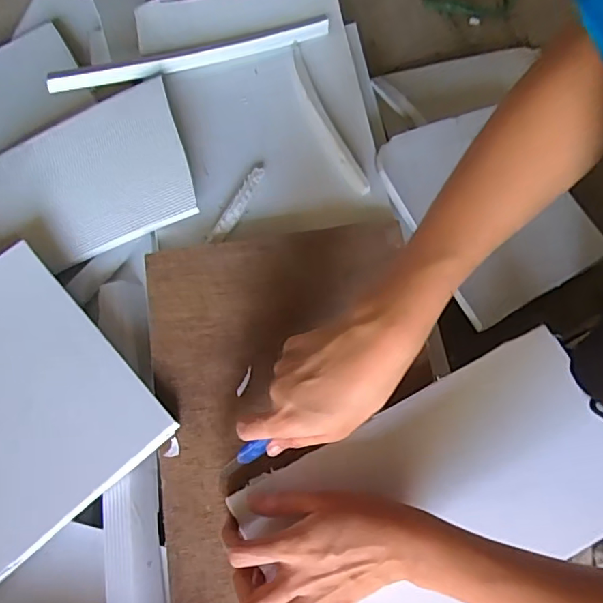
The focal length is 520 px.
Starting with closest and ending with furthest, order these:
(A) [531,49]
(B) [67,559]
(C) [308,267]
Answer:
(B) [67,559] → (C) [308,267] → (A) [531,49]

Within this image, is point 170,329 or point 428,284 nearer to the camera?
point 428,284

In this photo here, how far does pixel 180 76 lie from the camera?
0.545 meters

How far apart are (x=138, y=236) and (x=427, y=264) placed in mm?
275

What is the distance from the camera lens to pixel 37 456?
15.38 inches

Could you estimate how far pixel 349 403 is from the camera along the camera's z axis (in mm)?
320

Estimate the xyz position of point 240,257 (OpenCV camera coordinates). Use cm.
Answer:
(-5.3, -3.7, 45.1)

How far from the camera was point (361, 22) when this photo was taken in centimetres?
66.4

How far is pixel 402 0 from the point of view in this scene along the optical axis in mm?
694

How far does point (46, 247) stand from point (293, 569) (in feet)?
1.167

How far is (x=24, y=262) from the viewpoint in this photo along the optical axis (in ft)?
1.438

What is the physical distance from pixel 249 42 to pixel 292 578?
0.497 m

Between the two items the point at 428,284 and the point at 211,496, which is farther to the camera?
the point at 211,496

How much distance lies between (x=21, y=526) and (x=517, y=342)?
407mm

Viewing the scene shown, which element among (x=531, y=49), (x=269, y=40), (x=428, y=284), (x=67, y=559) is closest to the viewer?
(x=428, y=284)

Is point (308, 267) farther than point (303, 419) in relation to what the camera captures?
Yes

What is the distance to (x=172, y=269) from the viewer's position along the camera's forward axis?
1.466 ft

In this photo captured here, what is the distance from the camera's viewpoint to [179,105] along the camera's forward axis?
0.532 m

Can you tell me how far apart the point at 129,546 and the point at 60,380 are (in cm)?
14.6

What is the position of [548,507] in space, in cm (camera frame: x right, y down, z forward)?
(18.3, 15.4, 39.4)

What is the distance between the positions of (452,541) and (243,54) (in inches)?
19.16

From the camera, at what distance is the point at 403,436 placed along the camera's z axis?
0.400 metres

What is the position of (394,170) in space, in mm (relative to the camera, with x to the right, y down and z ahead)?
(83, -117, 494)
